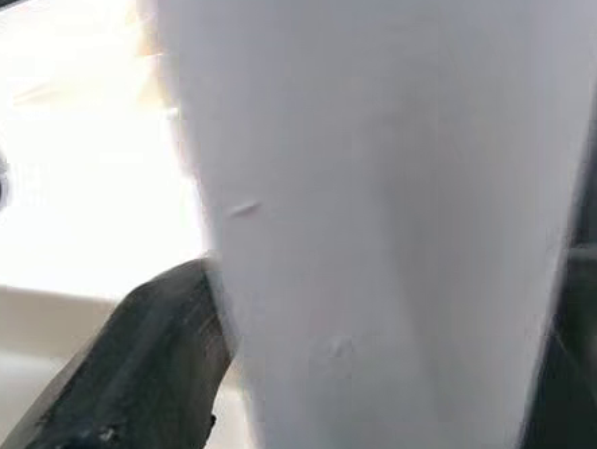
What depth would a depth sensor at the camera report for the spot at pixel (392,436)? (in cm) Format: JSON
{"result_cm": 6.5}
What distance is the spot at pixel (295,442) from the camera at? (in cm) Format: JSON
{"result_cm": 7.0}
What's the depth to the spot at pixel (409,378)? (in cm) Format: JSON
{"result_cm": 6.2}
